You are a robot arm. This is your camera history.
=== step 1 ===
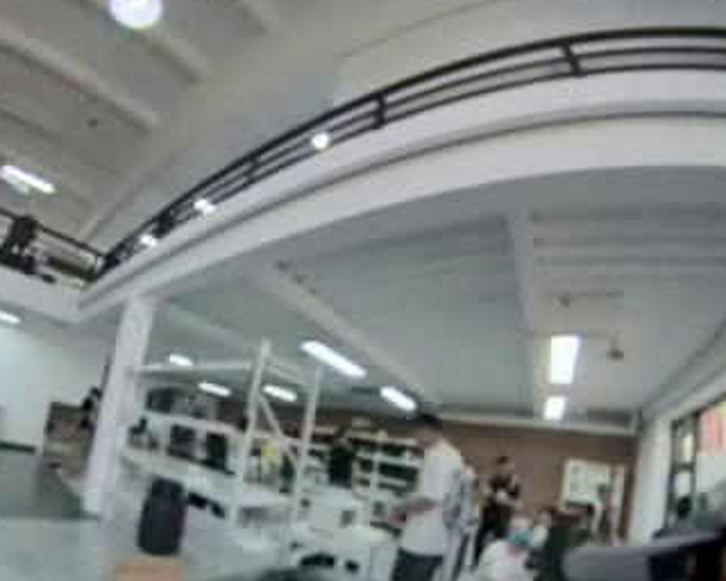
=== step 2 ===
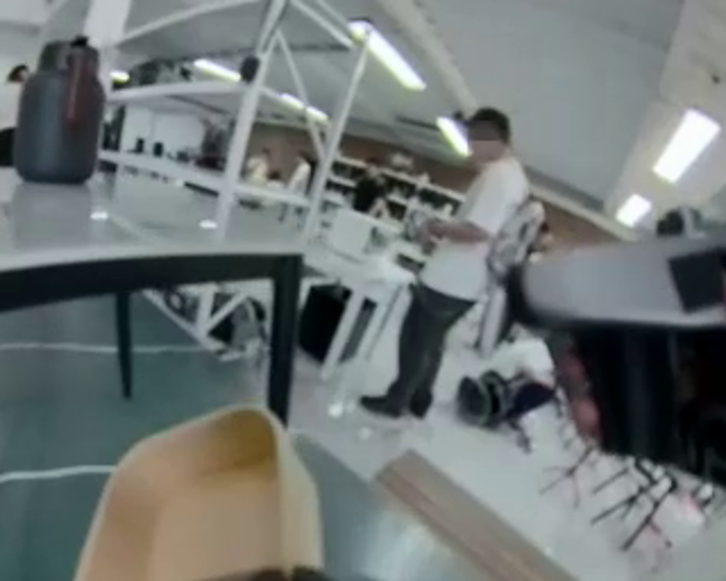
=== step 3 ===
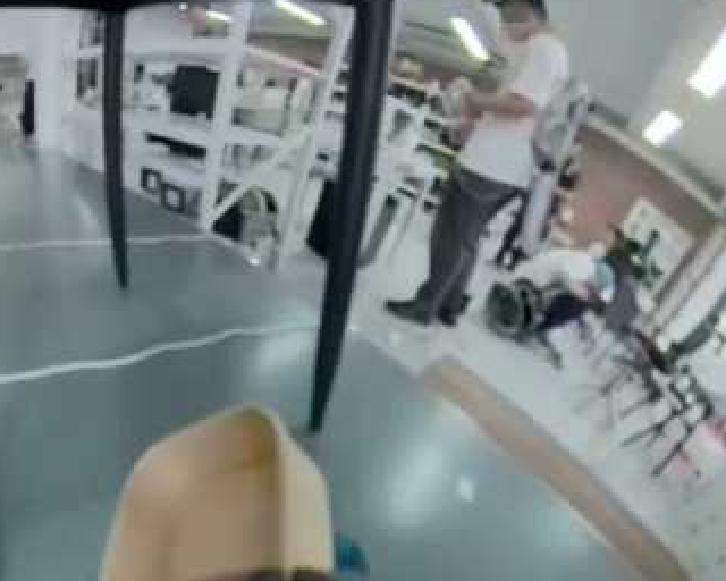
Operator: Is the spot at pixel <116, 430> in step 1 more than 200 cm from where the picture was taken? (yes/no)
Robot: yes
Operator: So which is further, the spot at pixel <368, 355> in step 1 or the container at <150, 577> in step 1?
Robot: The spot at pixel <368, 355> in step 1, it's more distant.
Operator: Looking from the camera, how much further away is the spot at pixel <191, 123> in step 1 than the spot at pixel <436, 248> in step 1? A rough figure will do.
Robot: Around 200 cm deeper.
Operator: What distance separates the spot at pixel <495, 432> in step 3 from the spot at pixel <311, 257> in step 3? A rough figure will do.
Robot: About 153 cm.
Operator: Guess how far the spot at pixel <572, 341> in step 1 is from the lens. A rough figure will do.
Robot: I'd say 259 cm.
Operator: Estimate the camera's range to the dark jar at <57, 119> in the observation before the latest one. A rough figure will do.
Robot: Roughly 36 cm from the viewpoint.
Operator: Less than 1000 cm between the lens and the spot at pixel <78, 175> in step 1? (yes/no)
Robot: yes
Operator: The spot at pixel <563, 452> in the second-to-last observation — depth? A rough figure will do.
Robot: Its depth is about 266 cm.
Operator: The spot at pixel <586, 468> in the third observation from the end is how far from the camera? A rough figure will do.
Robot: 506 cm from the camera.
